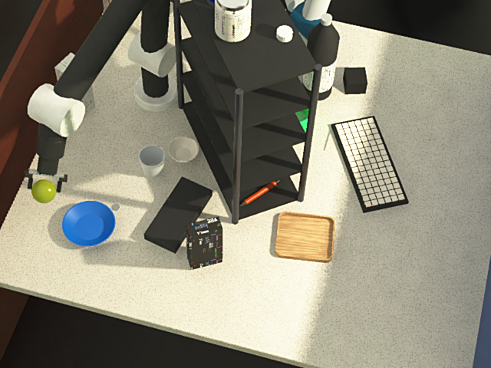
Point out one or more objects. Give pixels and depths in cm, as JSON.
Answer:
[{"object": "tray", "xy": [305, 237], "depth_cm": 269.0}, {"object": "box", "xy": [204, 242], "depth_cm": 252.9}]

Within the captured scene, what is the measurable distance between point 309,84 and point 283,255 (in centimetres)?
54.2

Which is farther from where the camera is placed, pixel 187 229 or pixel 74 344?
pixel 74 344

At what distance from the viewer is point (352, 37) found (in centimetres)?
307.6

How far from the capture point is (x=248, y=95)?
2.405 meters

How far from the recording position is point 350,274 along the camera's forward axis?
2.636m

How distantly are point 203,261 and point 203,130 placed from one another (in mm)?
432

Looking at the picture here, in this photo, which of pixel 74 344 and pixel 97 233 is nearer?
pixel 97 233

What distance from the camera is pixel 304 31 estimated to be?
286.8 cm

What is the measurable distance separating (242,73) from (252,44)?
3.50 inches

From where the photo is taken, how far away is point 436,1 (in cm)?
412.3

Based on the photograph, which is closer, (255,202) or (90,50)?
(90,50)

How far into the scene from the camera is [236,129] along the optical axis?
234.3cm

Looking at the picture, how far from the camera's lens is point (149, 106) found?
2.883 metres

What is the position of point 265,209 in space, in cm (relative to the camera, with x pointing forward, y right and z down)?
(272.8, 5.5, 7.0)

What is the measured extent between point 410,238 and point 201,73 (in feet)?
2.330

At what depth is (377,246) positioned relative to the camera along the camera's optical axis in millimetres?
2684

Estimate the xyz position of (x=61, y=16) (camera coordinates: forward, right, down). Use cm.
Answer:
(301.7, -55.1, -50.3)
